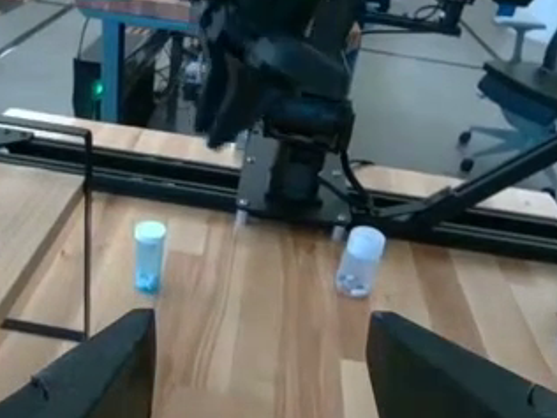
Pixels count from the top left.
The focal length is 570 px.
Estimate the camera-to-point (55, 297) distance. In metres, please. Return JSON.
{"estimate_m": 0.474}
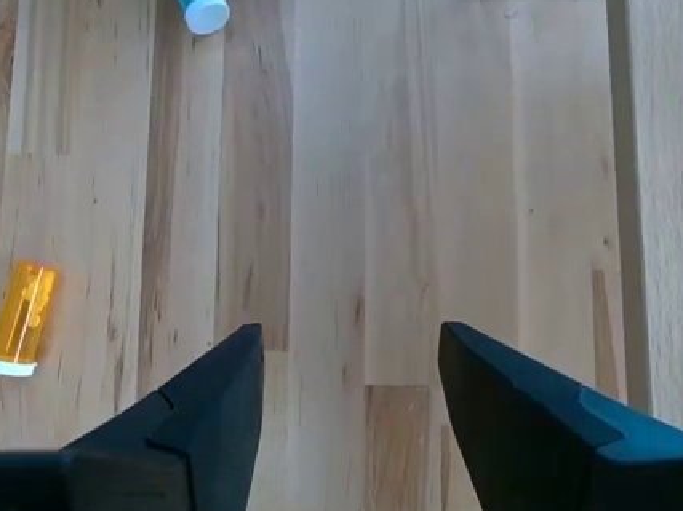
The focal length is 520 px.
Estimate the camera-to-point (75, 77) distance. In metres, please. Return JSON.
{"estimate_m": 0.308}
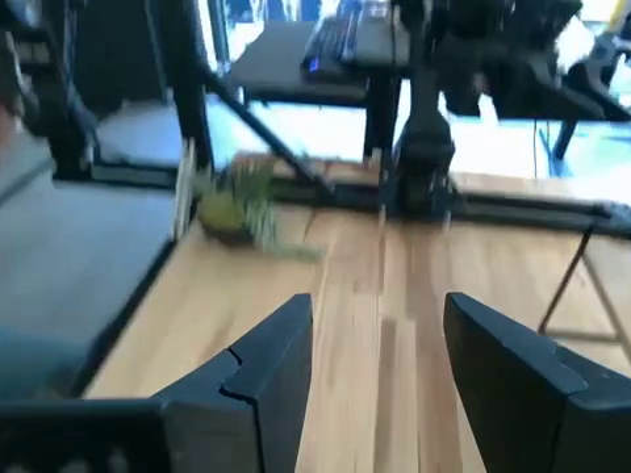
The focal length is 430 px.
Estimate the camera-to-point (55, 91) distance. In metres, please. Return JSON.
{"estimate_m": 0.664}
